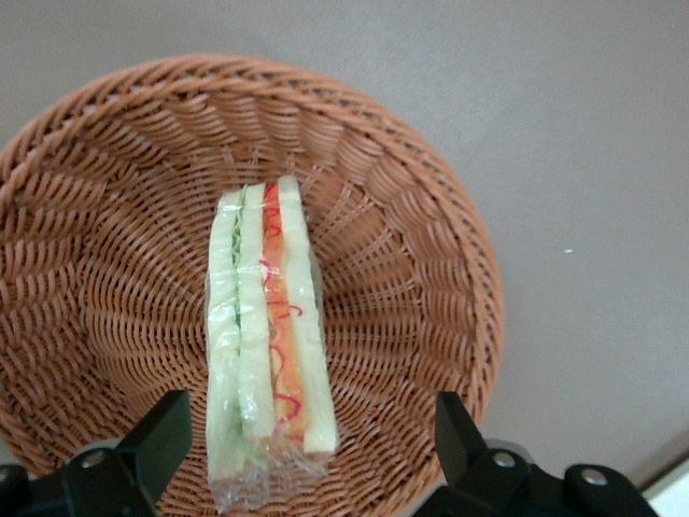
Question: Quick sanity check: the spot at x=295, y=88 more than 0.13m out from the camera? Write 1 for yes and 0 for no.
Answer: 1

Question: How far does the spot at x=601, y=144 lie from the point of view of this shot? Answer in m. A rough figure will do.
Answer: Its depth is about 0.25m.

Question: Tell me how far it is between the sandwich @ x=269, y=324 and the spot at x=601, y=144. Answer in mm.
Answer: Somewhere around 224mm.

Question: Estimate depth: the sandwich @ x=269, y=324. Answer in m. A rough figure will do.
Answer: It's 0.18m away.

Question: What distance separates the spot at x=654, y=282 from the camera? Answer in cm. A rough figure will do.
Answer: 28cm, roughly.

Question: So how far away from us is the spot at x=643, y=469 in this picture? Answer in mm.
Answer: 318mm.

